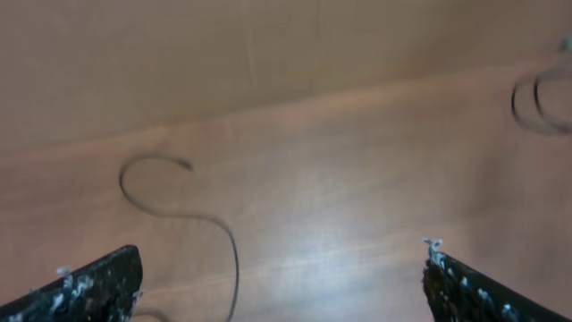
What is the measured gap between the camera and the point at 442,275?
0.085m

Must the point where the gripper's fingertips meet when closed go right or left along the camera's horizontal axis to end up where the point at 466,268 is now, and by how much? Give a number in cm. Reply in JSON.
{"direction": "right", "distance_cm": 5.0}

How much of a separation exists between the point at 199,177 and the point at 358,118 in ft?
1.292

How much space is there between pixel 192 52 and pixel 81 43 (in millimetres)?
185

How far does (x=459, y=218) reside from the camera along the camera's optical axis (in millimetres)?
572

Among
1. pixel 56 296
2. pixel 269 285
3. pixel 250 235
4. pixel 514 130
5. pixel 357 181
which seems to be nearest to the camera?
pixel 56 296

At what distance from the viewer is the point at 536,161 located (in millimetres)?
626

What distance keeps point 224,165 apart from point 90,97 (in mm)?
312

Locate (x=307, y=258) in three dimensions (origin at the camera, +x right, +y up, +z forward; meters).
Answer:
(0.039, -0.182, 0.547)

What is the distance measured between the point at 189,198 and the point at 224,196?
76 millimetres

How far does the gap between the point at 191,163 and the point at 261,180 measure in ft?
0.546

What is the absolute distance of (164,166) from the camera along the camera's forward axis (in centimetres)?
65.4

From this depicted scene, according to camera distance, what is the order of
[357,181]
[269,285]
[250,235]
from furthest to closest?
[357,181] > [250,235] > [269,285]

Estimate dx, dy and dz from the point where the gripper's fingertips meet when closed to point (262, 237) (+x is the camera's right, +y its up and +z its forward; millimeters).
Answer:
(-48, -115, 474)

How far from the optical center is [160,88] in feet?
2.029

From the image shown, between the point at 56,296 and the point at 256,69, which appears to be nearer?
the point at 56,296

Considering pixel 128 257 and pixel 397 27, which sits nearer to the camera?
pixel 128 257

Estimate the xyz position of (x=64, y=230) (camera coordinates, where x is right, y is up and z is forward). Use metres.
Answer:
(-0.457, -0.141, 0.590)

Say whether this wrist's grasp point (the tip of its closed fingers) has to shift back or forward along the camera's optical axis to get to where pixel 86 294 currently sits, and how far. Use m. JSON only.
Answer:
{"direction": "back", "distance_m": 0.025}

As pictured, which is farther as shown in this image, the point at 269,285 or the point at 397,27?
the point at 397,27

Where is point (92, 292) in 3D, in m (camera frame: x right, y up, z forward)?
(-0.049, -0.033, 0.072)

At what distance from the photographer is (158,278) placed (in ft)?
1.769

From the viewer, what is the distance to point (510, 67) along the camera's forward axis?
0.758 metres

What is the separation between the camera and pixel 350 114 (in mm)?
703

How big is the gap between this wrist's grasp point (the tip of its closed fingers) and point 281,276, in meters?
0.473

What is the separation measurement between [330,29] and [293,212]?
37.4 centimetres

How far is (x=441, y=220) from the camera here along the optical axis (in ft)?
1.874
